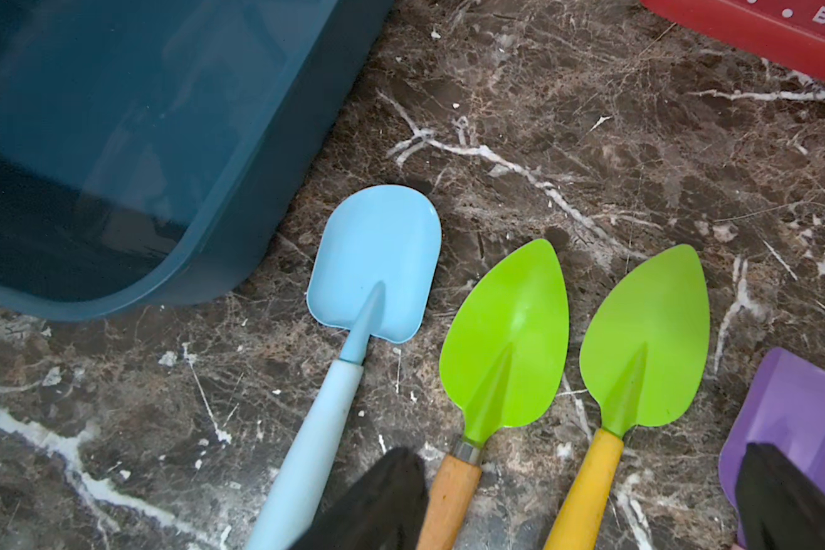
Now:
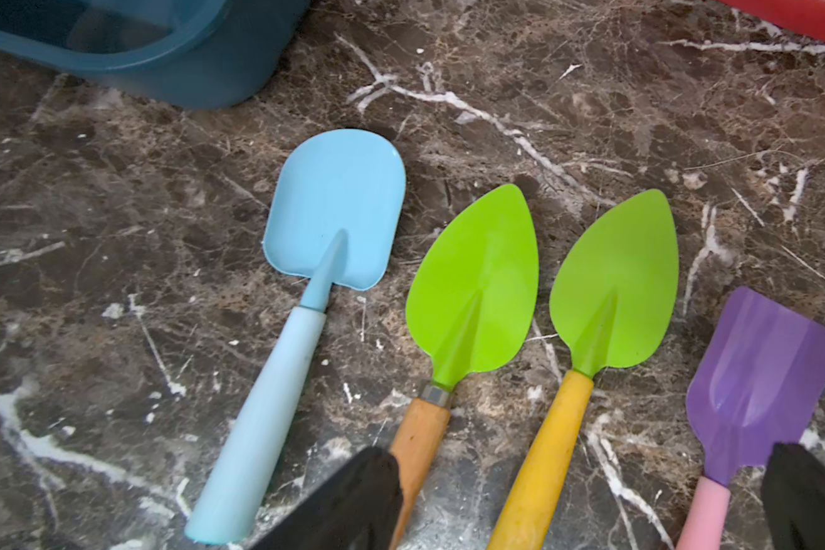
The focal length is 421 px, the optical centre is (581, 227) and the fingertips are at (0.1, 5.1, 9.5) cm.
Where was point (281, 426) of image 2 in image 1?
[320, 478]
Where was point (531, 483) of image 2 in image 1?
[562, 544]
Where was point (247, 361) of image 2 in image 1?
[289, 410]
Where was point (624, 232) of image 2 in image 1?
[654, 287]
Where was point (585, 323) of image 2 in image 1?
[614, 380]
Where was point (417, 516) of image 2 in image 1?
out of view
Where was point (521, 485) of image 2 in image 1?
[551, 546]
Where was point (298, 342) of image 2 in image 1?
[337, 394]
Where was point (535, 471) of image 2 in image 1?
[566, 532]
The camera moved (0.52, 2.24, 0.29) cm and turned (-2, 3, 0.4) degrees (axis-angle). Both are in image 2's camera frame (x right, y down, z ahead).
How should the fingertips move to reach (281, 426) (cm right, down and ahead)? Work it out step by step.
Match in image 1: (320, 478)
Lens distortion: small, but non-square pixels can throw off triangulation
Depth by eye ≈ 21.6 cm
Right of the camera ≈ -15.4 cm
Down from the camera ≈ 9.5 cm
Offset = (right, down, depth) - fingertips = (-15.4, 9.5, 21.6) - (0.1, 5.1, 9.5) = (-15.5, 4.4, 12.1) cm
Between the fingers? no
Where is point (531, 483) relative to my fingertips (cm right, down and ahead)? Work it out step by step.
Match in image 1: (562, 544)
Lens distortion: small
Corrected for the turn = (562, 544) rotated by (2, -3, -0.4) degrees = (543, 523)
Parallax in y = 523 - 483 = 40 px
Pixels from centre = 523 - 227 = 296 px
Depth = (focal length · move down - pixels from centre · move ahead) / parallax = (421 · 2.24 - 296 · 0.29) / 40 = (943.04 - 85.84) / 40 = 857.2 / 40 = 21.4 cm
Right of the camera ≈ -2.5 cm
Down from the camera ≈ 12.1 cm
Offset = (right, down, depth) - fingertips = (-2.5, 12.1, 21.4) - (0.1, 5.1, 9.5) = (-2.6, 7.0, 11.9) cm
Between the fingers? no
